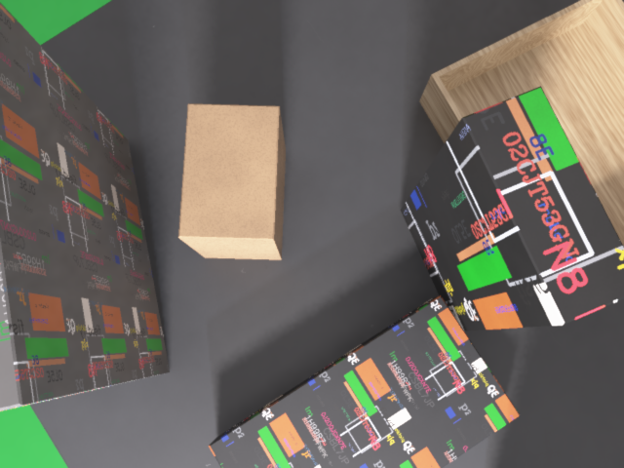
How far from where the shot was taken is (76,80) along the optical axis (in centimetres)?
44.9

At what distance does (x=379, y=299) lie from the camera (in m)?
0.42

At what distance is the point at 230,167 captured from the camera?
34.8 centimetres

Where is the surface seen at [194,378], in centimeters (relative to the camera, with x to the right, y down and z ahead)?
(-8.2, 10.1, 41.0)

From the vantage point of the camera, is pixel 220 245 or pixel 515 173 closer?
pixel 515 173

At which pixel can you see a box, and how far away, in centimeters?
(514, 222), 24.3 centimeters

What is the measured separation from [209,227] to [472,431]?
208 millimetres

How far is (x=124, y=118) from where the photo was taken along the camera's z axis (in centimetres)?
44.4

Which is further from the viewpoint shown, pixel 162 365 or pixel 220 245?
pixel 162 365

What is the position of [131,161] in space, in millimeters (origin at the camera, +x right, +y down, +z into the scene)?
(-134, -54, 434)

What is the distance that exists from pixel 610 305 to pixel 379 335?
0.17 meters

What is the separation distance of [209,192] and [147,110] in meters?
0.14

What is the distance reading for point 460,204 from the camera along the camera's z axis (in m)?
0.30

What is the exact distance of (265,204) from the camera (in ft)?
1.13

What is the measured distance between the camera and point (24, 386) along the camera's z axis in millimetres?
206

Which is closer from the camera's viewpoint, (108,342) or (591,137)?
(108,342)

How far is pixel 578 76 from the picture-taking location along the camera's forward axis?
1.463 ft

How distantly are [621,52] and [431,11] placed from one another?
0.14 meters
